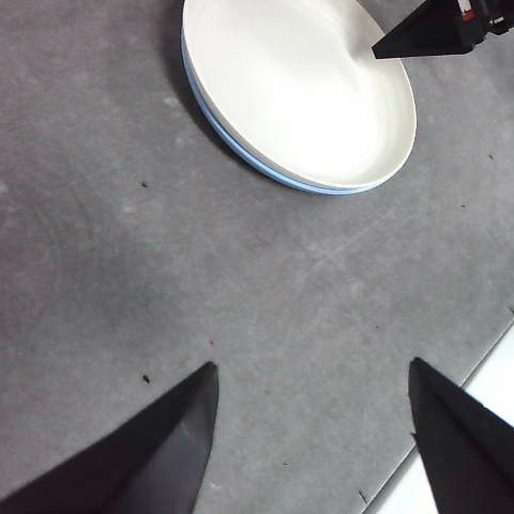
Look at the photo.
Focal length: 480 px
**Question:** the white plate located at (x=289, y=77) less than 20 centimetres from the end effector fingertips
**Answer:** No.

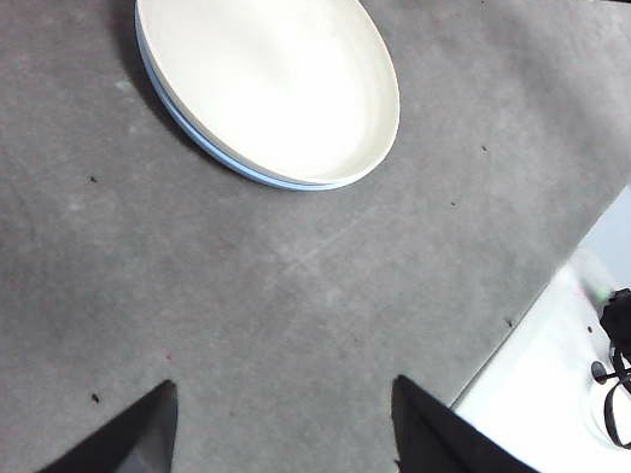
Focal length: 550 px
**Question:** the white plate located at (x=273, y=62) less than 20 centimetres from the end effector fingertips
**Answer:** No.

